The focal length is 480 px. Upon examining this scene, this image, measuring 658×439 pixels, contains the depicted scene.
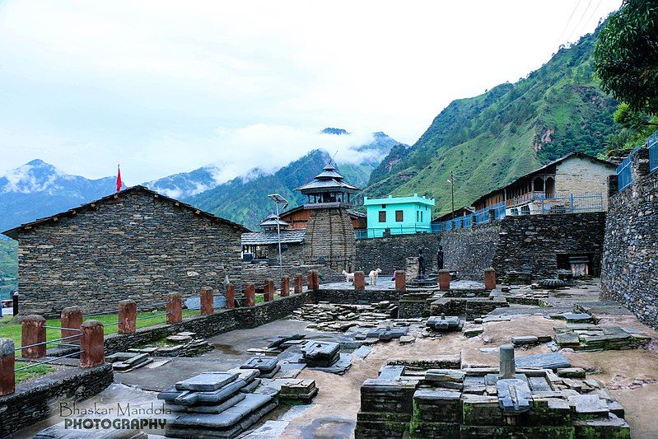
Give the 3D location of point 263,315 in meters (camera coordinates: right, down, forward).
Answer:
(-2.65, 3.89, 19.38)

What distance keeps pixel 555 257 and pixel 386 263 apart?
22067 millimetres

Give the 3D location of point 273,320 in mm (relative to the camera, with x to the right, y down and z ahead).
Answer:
(-2358, 4265, 20031)

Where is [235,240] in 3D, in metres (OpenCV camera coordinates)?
(-4.30, 0.95, 21.97)

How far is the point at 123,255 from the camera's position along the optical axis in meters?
19.8

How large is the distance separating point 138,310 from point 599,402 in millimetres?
17749

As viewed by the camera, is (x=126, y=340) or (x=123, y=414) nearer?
(x=123, y=414)

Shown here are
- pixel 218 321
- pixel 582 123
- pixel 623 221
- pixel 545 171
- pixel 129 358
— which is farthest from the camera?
pixel 582 123

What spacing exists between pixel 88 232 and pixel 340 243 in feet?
71.7

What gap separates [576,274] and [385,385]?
19.1 m

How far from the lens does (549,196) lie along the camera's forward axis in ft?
106

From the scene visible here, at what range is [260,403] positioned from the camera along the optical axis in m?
7.93

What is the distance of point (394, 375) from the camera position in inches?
294

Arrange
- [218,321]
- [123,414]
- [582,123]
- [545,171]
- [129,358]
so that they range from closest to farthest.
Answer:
[123,414] → [129,358] → [218,321] → [545,171] → [582,123]

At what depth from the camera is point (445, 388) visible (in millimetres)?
6734

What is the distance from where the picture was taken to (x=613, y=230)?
15.8m

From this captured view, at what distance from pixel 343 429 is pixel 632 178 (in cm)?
1147

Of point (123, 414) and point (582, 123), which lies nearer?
point (123, 414)

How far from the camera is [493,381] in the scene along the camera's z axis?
6.84 m

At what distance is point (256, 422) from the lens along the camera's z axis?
299 inches

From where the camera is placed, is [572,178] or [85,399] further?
[572,178]

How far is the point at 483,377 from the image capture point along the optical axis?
715cm

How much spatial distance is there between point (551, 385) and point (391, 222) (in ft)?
147
